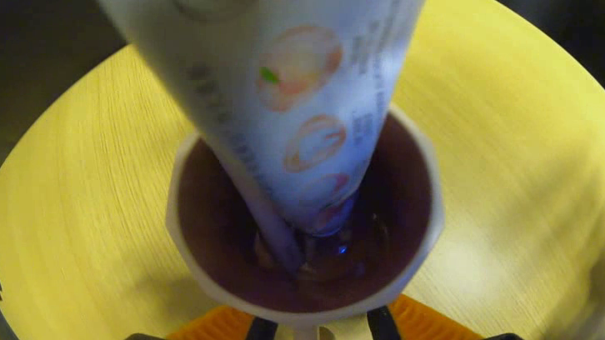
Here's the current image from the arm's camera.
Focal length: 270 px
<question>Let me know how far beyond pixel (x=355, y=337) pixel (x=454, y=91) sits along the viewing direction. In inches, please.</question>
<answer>2.1 inches</answer>
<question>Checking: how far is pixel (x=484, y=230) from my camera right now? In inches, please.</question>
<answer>6.0 inches</answer>
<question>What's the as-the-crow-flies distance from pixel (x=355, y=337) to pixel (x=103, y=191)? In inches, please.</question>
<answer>9.0 inches</answer>
